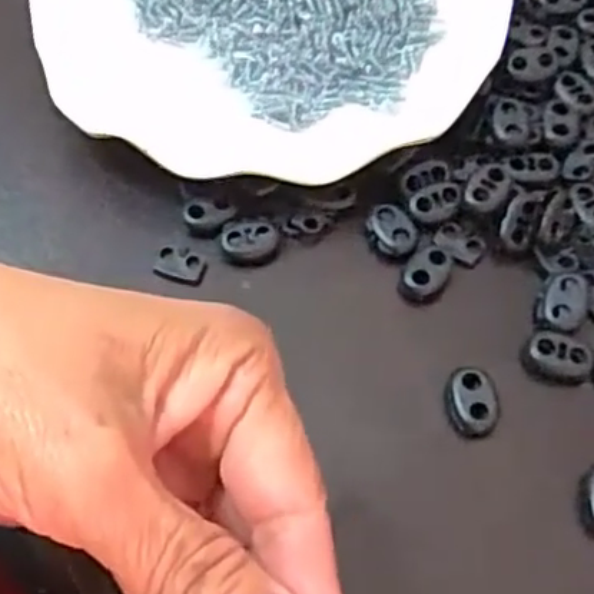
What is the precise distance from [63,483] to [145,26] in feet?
0.800

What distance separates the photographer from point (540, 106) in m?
0.333

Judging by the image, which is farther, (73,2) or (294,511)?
(73,2)

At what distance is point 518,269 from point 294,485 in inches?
6.29

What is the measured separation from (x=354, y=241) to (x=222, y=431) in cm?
14.6

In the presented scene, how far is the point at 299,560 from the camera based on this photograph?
17.2 cm

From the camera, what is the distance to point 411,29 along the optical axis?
338 millimetres

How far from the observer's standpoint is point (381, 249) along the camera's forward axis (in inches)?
12.23

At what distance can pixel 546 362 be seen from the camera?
11.51 inches

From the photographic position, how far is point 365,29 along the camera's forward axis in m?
0.337

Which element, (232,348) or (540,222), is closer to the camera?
(232,348)

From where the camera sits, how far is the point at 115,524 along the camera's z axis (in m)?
0.155

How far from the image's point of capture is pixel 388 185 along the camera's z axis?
0.318 metres

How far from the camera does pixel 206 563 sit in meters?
0.163

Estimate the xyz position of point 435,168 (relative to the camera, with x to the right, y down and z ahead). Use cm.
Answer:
(4.9, -4.7, 31.8)

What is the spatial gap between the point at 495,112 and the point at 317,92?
66mm

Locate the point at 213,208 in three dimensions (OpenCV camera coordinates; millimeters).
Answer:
(-30, -32, 311)

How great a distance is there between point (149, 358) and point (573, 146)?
21.3cm

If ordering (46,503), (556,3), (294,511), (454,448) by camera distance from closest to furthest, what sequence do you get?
1. (46,503)
2. (294,511)
3. (454,448)
4. (556,3)

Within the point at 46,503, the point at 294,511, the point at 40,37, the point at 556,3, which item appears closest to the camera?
the point at 46,503

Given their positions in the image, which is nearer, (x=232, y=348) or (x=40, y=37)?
(x=232, y=348)

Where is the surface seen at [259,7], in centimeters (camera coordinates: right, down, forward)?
(-1.6, -11.6, 34.6)

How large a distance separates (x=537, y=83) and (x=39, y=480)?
10.12 inches
